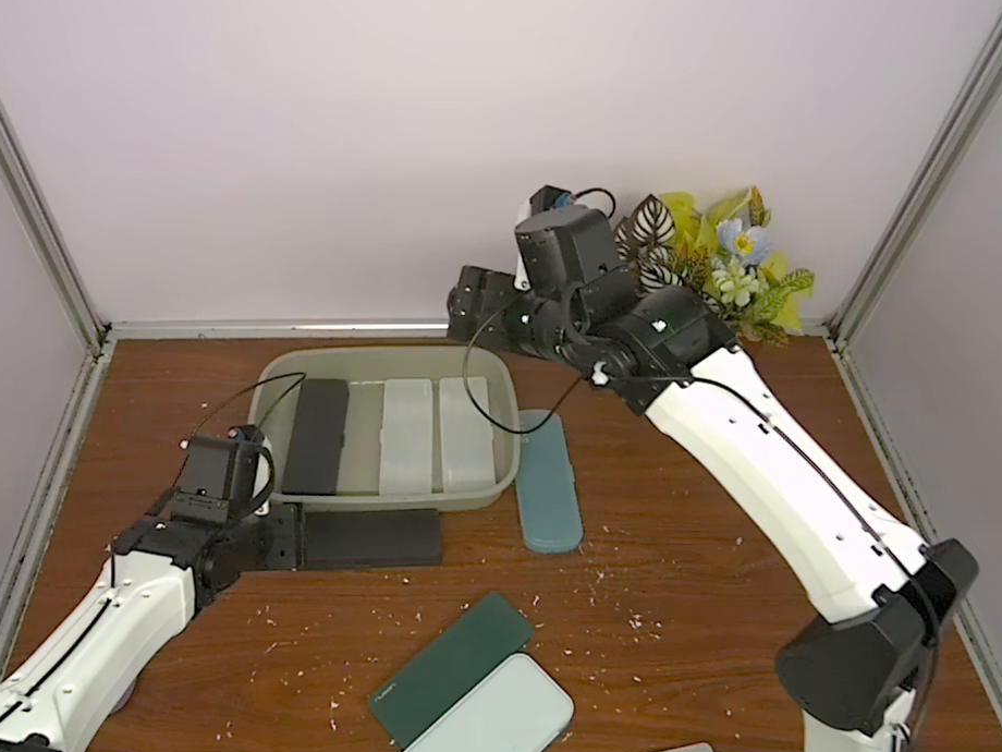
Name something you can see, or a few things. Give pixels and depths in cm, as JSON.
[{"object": "dark grey flat pencil case", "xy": [404, 535], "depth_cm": 99.0}, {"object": "teal blue pencil case", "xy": [547, 481], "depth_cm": 104.4}, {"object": "dark green pencil case", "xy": [475, 647], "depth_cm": 89.8}]
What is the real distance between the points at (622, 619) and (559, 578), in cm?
8.8
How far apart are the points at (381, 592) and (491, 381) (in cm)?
34.4
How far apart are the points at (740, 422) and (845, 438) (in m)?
0.722
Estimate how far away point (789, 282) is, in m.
0.951
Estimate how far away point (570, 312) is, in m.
0.582
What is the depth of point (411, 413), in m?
1.103
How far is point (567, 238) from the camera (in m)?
0.550
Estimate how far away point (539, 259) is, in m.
0.575
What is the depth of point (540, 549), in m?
0.985
